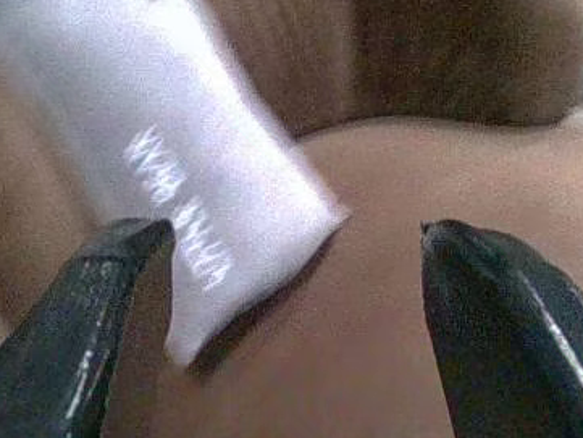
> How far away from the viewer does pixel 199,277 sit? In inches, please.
I'd estimate 22.0in.
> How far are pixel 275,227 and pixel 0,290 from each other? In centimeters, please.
The distance is about 24.4cm.
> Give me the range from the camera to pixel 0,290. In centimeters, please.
Around 55.2cm.
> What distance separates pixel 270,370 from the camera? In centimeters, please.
Looks like 58.6cm.
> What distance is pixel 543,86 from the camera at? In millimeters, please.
It's 881mm away.
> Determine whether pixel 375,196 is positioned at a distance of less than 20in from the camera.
no
